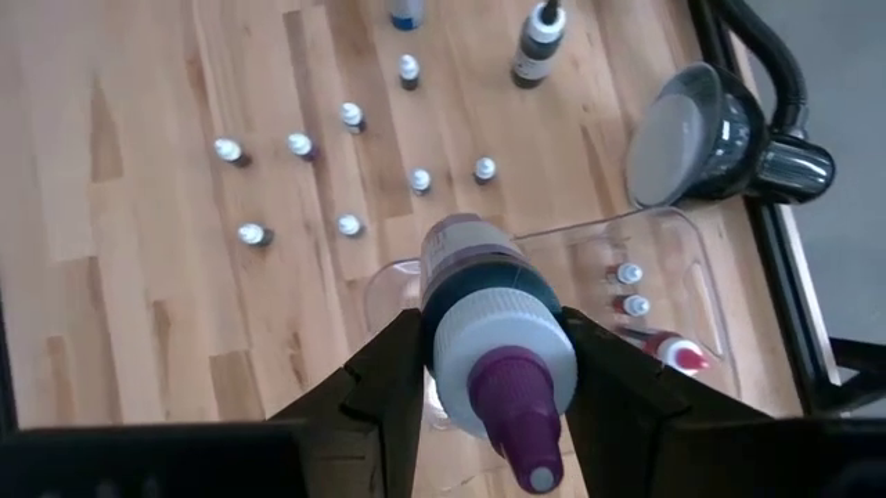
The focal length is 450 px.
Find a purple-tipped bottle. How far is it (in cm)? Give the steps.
Pixel: (508, 379)
Edge pixels: (489, 436), (554, 404)
Span in the image = √((554 − 489)² + (436 − 404)²) = 72 px
True span ≈ 1.3 cm
Depth = focal length × true span / span in the image = 450 × 1.3 / 72 = 8.1 cm
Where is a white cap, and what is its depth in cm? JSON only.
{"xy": [229, 151], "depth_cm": 40.6}
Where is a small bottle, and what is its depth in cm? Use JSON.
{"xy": [352, 112], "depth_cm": 40.8}
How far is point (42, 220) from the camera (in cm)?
43.6
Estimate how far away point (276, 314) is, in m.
0.438
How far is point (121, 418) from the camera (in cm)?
43.1
